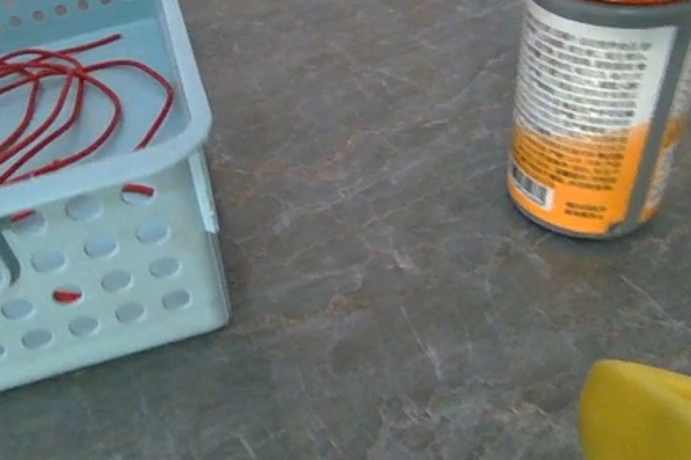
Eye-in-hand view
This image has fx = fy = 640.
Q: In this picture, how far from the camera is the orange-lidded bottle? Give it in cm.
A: approximately 17.9 cm
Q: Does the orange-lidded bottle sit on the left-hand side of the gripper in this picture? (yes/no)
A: no
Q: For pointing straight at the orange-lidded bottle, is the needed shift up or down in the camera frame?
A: up
